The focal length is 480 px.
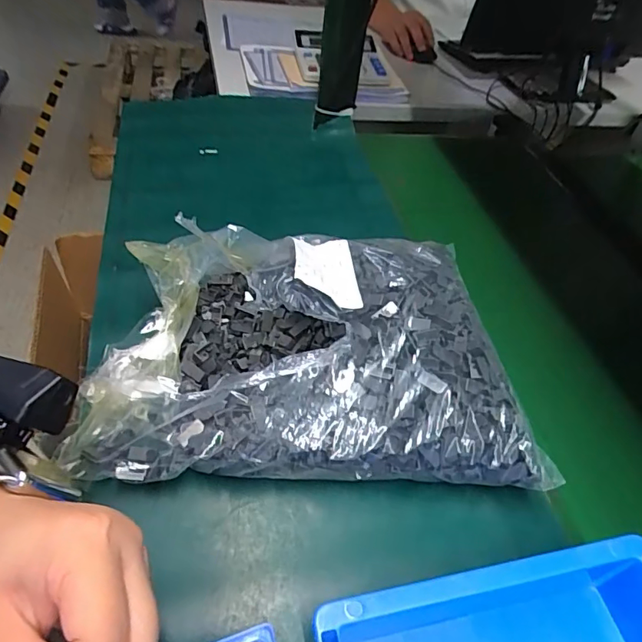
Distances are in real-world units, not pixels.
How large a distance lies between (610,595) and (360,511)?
0.551ft

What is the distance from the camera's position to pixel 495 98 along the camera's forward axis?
3.131ft

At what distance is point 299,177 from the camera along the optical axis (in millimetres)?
655

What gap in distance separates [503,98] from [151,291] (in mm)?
836

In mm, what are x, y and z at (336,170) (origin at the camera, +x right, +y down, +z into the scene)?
(22, -213, 675)

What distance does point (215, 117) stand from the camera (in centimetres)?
74.6

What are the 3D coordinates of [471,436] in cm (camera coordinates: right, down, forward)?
(10.9, 8.4, 34.7)

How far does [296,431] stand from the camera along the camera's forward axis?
1.090 ft

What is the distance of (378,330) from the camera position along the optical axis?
14.35 inches

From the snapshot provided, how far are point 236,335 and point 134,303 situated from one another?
127 millimetres

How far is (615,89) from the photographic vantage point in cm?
106.4

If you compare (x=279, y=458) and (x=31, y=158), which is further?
(x=31, y=158)

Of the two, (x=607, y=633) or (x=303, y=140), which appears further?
(x=303, y=140)

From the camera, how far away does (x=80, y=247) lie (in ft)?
2.457

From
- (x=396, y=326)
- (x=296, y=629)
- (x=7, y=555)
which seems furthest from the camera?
(x=396, y=326)

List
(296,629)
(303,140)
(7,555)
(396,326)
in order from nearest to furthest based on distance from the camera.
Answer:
(7,555), (296,629), (396,326), (303,140)

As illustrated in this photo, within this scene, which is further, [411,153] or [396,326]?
[411,153]

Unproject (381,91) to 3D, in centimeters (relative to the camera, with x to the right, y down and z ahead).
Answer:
(10.6, -40.3, 83.6)

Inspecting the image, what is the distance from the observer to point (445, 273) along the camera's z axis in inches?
16.56

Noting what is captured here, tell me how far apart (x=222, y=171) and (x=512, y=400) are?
48.7 cm

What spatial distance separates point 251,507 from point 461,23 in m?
1.260

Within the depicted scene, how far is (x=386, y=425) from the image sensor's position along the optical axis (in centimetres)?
34.0

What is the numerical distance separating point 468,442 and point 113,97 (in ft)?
6.821
